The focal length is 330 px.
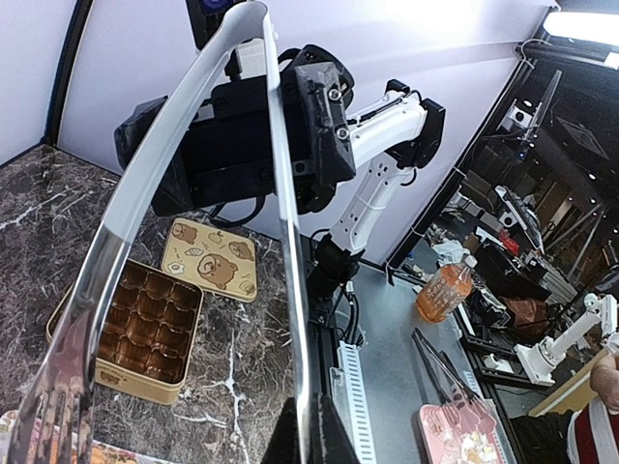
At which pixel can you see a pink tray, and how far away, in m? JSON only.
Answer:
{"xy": [465, 430], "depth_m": 0.515}

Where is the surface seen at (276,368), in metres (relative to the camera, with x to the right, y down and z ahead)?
(-0.040, 0.214, 0.497)

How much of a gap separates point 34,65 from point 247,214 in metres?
0.632

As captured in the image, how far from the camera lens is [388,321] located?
2.432 feet

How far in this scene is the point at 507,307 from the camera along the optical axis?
2.933 m

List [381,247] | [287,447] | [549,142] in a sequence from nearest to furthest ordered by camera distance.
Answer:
[287,447] → [381,247] → [549,142]

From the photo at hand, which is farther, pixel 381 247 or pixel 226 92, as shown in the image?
pixel 381 247

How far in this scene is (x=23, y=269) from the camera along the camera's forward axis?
383 mm

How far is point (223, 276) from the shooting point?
599mm

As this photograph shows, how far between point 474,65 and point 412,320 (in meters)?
0.650

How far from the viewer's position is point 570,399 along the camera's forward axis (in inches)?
58.75

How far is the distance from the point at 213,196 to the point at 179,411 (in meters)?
0.324

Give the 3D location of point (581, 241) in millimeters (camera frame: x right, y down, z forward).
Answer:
(4171, 112, 3713)

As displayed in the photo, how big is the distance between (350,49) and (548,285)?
177.48 inches

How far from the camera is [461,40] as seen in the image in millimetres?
616

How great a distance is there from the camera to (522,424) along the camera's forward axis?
2.307 feet

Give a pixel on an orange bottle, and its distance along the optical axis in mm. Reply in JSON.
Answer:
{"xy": [445, 290], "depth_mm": 782}

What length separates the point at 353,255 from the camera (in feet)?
1.966

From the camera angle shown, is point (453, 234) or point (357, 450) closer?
point (357, 450)
